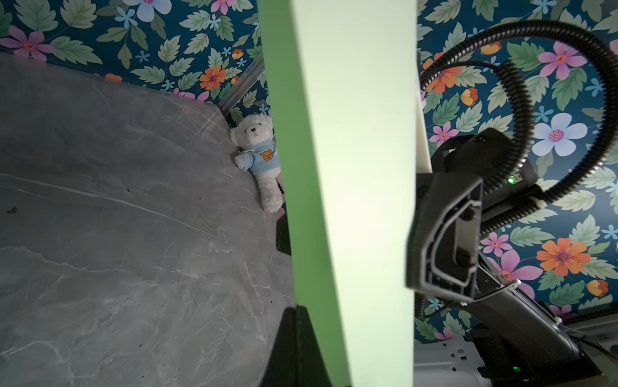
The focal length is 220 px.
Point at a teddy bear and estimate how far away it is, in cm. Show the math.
Position in the image: (252, 134)
Endpoints: (248, 115), (265, 211)
Size in pixels = sqrt((265 - 248)^2 + (211 - 115)^2) = 97 px
Physical size ≈ 29.8 cm
Depth = focal length * physical size / size in pixels = 220 * 29.8 / 97 = 67.6 cm
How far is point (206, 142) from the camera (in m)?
0.62
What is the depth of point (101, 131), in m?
0.41
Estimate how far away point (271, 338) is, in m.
0.48
